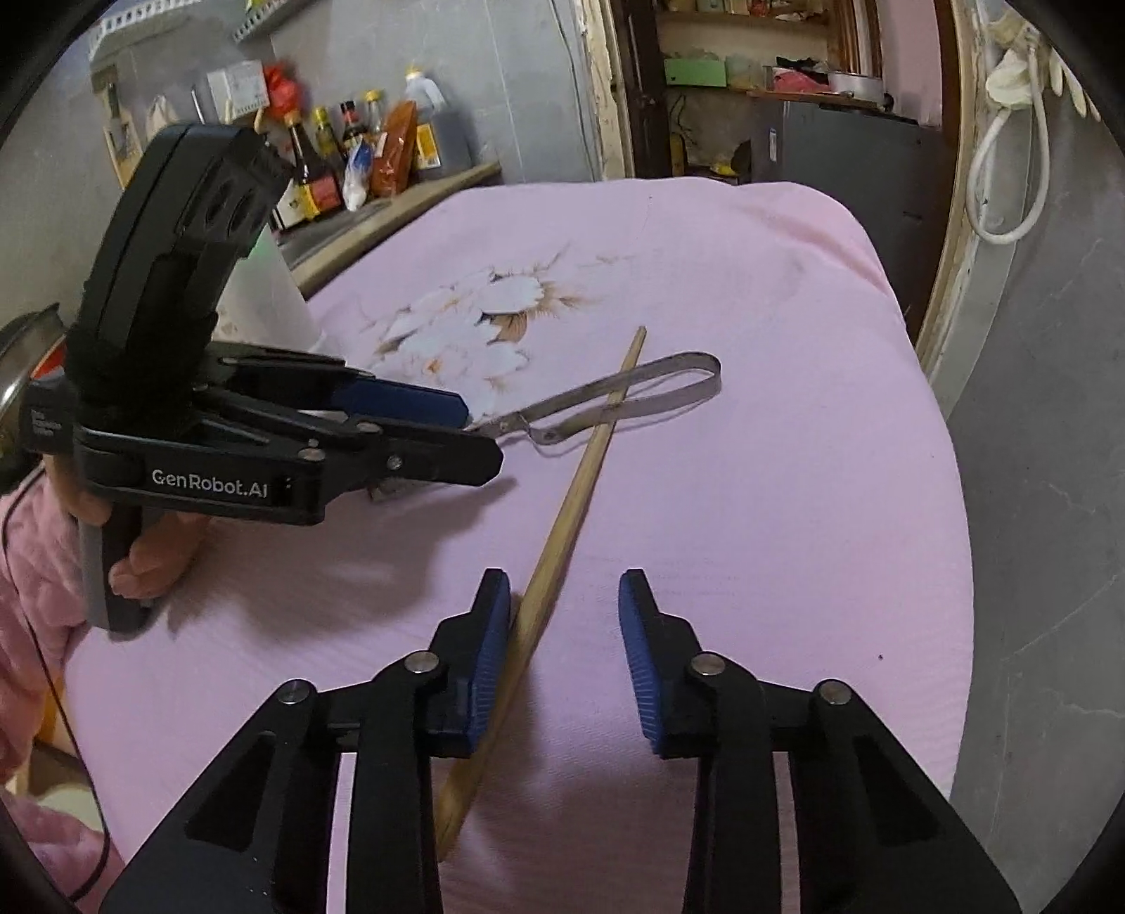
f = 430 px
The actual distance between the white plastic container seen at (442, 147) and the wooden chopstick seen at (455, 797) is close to 880 millimeters.
